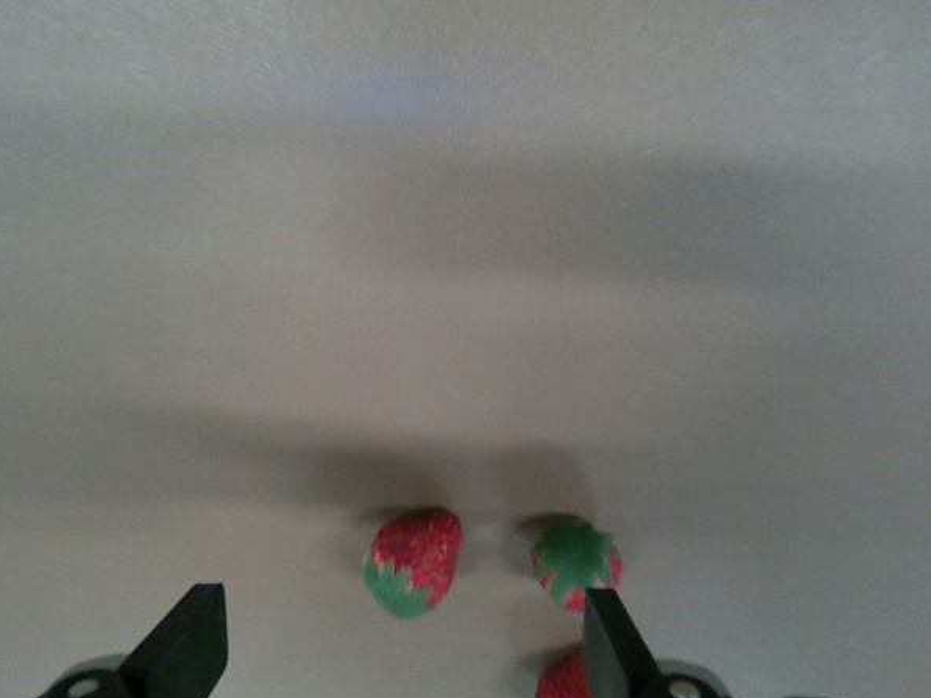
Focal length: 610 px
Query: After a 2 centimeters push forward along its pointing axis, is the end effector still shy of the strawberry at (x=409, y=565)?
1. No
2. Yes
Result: 2.
